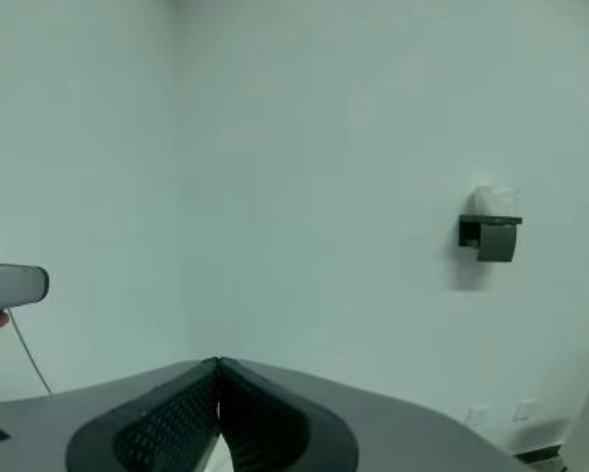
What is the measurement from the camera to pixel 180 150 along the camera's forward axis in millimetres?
901

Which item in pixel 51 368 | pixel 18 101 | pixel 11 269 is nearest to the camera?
pixel 11 269

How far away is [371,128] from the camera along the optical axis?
78.6 centimetres

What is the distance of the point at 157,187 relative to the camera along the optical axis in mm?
766

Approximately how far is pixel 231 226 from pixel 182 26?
1.024 metres

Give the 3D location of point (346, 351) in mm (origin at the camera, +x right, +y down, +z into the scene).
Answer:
(205, 415, 849)

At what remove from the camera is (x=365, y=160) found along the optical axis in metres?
0.798

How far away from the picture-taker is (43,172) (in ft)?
1.129

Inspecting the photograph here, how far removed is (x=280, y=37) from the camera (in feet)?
2.623

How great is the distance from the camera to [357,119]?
2.594ft

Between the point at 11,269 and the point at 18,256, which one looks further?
the point at 18,256

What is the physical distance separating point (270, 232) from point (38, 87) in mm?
829

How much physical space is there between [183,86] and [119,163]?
536mm

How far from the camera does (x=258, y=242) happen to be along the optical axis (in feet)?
2.879

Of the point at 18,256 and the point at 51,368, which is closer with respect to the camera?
the point at 18,256

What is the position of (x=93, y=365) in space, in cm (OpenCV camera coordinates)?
(-53.8, 37.5, 45.8)

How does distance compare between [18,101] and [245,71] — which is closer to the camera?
[18,101]

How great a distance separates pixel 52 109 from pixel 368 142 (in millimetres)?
928

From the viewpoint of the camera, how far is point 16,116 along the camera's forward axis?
26.0cm

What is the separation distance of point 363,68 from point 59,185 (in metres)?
1.010

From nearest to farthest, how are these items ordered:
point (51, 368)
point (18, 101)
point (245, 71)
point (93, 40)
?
point (18, 101) → point (51, 368) → point (93, 40) → point (245, 71)

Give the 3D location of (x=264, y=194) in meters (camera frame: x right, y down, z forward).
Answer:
(-0.105, -0.150, 0.861)

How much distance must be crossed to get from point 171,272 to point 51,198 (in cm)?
54.1
